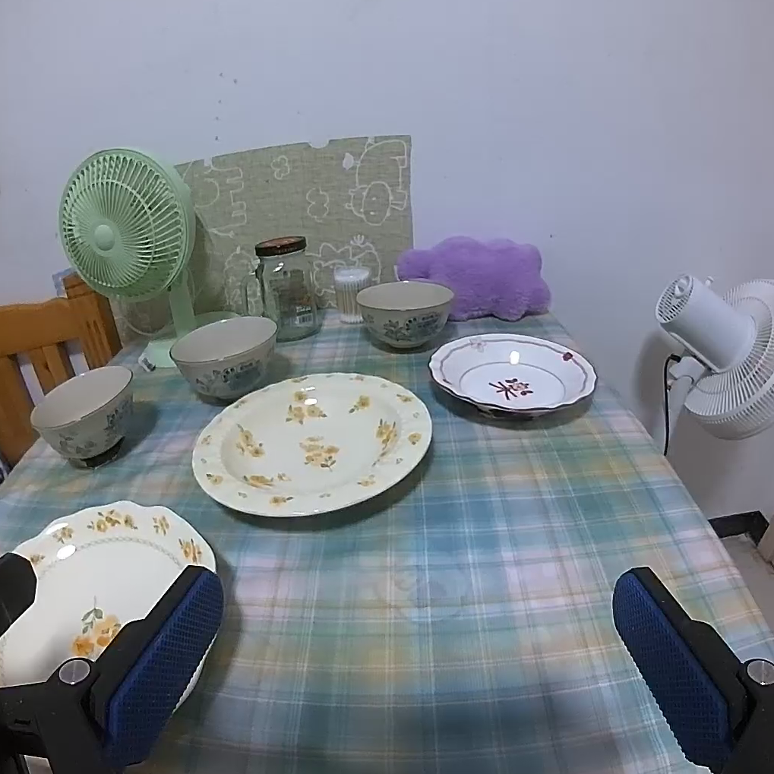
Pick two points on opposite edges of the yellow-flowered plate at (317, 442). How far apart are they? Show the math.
True span ≈ 20.3 cm
Opposite edges: (196, 480), (426, 409)
Span in the image = √((426 − 196)² + (480 − 409)²) = 241 px
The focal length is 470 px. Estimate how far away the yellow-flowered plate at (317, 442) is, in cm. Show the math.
Depth = focal length × true span / span in the image = 470 × 20.3 / 241 = 39.6 cm
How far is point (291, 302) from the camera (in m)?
0.607
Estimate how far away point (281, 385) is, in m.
0.459
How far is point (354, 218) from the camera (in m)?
0.674
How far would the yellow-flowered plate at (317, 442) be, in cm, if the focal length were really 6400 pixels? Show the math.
Depth = focal length × true span / span in the image = 6400 × 20.3 / 241 = 539.1 cm
